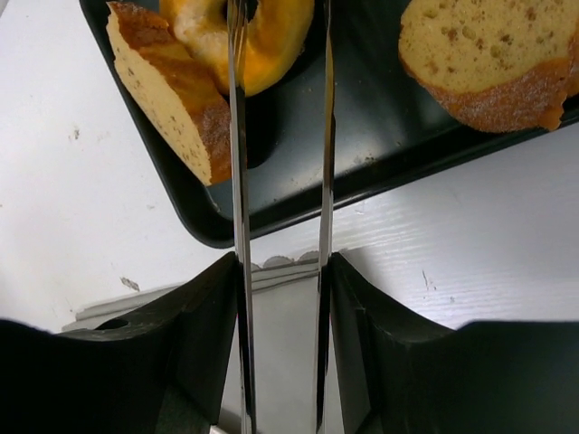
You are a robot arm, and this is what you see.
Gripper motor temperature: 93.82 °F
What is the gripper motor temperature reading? 93.82 °F
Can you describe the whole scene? A dark tray sits on a white surface scattered with a few crumbs. On the tray are a golden ring-shaped item and pieces of bread-like food with browned crusts. A black gripper with two long metal fingers extends over the tray from the bottom of the view.
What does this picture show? A pair of thin metal gripper fingers reaches over a dark tray holding pieces of bread-like food on a white surface.
Distance of the slice at pixel (176, 90) relative to point (70, 15)? Tell me briefly. 0.215 m or so.
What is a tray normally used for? It is used for holding, carrying or serving items such as food.
